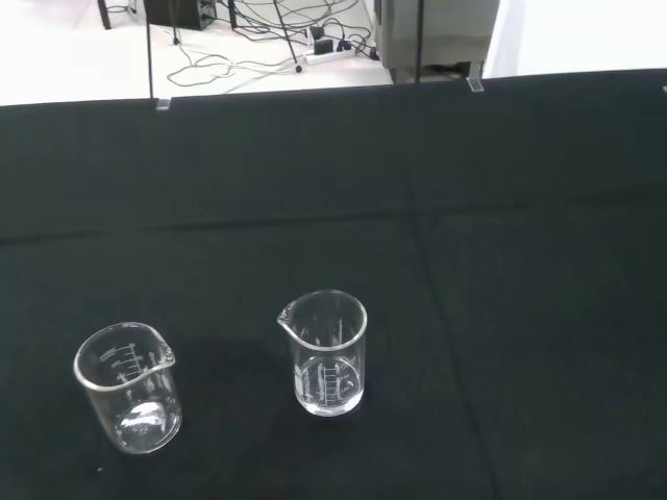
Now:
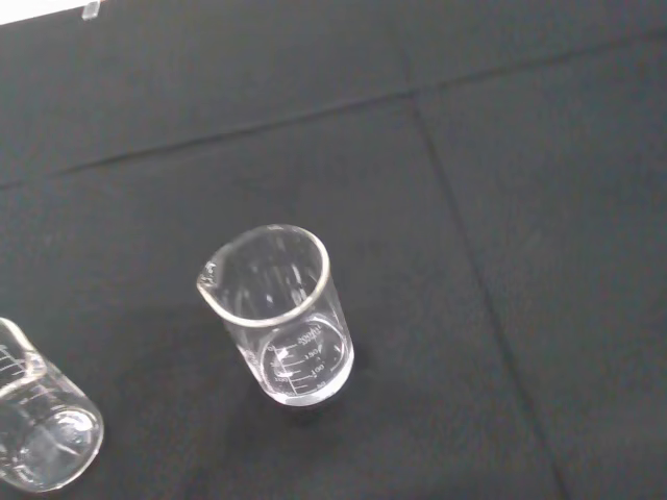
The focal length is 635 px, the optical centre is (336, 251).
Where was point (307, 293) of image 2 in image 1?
[346, 339]
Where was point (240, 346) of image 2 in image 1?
[295, 364]
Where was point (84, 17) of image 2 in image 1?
[158, 108]
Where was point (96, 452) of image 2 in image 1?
[176, 431]
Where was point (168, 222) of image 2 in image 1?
[229, 278]
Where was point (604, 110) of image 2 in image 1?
[546, 249]
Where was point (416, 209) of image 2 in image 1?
[412, 296]
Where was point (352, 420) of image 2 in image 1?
[360, 430]
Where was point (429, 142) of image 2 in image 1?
[424, 251]
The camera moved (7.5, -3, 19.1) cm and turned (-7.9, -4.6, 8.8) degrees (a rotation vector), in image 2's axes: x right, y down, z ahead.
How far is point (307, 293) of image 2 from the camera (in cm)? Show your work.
Same point in image 1: (346, 339)
Lens distortion: small
With the camera's turn undone = (346, 339) rotated by (7.9, 4.6, -8.8) degrees = (403, 245)
Parallax in x = 403 − 307 = 96 px
Pixels from centre = 403 − 336 = 67 px
Depth = (focal length × move right − pixels from centre × move ahead) / parallax = (635 × 7.5 − 67 × 19.1) / 96 = (4762.5 − 1279.7) / 96 = 3482.8 / 96 = 36.3 cm
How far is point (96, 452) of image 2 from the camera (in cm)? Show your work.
Same point in image 1: (176, 431)
Lens distortion: small
With the camera's turn undone = (176, 431) rotated by (7.9, 4.6, -8.8) degrees = (255, 355)
Parallax in x = 255 − 96 = 159 px
Pixels from centre = 255 − 336 = -81 px
Depth = (focal length × move right − pixels from centre × move ahead) / parallax = (635 × 7.5 − (-81) × 19.1) / 159 = (4762.5 − (-1547.1)) / 159 = 6309.6 / 159 = 39.7 cm
